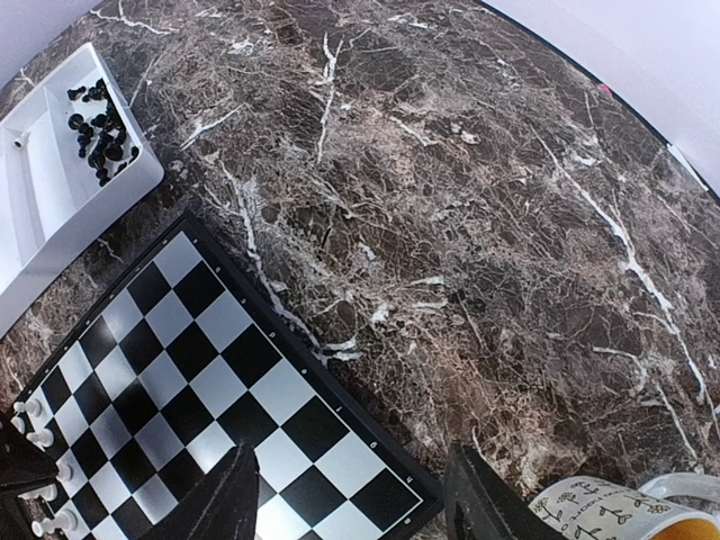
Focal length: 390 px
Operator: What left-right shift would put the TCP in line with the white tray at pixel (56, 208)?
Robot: 305 millimetres to the left.
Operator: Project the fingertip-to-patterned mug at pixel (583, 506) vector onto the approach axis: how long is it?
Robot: About 23 millimetres.
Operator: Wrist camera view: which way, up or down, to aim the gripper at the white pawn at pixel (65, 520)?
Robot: Down.
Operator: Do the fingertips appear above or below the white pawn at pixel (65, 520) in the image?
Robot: Above.
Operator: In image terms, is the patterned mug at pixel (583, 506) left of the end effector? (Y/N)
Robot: N.
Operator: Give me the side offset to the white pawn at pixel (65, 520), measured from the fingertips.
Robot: 225 millimetres to the left.
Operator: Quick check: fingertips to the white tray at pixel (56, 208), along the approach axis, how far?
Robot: About 250 millimetres.
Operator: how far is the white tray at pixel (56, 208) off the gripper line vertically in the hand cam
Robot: 9 millimetres up.
